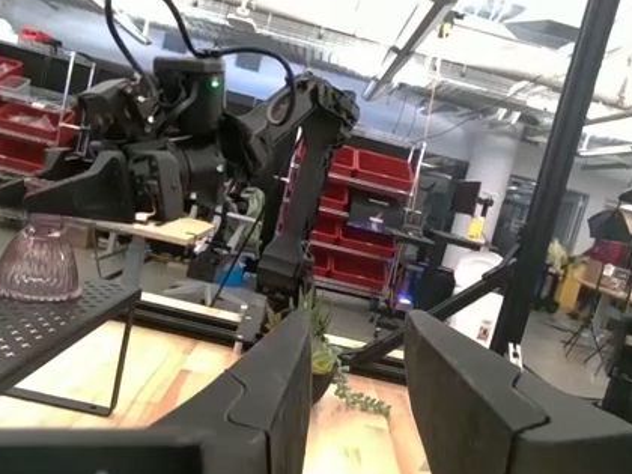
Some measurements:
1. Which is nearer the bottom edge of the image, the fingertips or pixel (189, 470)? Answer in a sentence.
Pixel (189, 470) is closer to the bottom edge than the fingertips.
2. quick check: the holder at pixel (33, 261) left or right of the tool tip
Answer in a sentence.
In the photo, the holder is found to the left of the gripper.
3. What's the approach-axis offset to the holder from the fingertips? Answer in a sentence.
Looking down the gripper's axis, the fingertips are behind the holder by 266 mm.
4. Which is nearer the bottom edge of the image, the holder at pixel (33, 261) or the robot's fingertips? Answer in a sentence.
The robot's fingertips are closer to the bottom edge than the holder at pixel (33, 261).
